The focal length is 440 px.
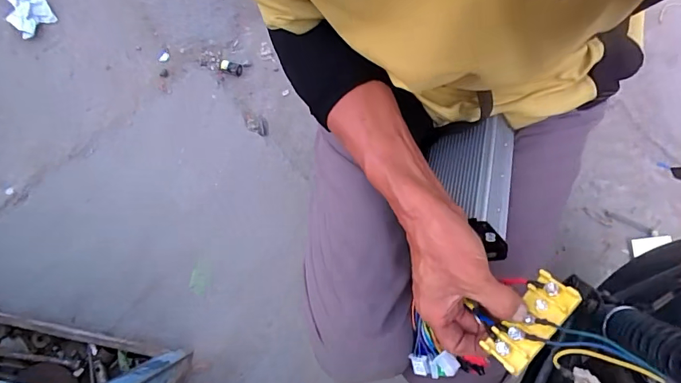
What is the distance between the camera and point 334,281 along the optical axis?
1.519 feet

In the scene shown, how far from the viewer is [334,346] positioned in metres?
0.45

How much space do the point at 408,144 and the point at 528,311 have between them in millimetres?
179

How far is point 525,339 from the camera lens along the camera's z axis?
1.150 ft

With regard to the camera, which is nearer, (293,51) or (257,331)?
(293,51)

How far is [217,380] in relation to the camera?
0.83 m

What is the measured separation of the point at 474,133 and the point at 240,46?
2.158 feet

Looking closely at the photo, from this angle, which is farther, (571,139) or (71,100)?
(71,100)

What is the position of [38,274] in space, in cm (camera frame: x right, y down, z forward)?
(-59.8, 16.4, 87.7)

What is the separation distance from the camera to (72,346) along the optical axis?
767 mm

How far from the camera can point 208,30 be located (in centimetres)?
97.7

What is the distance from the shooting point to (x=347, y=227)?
47.3cm

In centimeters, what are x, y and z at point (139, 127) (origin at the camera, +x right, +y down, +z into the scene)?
(-42.7, -13.6, 94.1)

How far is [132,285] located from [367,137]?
0.71m

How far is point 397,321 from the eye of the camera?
0.44m

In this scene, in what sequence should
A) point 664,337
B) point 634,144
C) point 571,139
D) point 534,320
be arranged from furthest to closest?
1. point 634,144
2. point 571,139
3. point 664,337
4. point 534,320

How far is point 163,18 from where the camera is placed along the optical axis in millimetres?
988

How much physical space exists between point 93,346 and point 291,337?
1.135 feet

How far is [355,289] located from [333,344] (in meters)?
0.06

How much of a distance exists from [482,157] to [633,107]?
0.63m

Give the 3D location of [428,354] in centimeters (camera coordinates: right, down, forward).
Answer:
(9.0, 16.6, 44.7)

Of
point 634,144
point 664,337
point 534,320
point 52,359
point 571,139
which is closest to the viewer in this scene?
point 534,320

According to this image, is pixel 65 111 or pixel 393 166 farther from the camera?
pixel 65 111
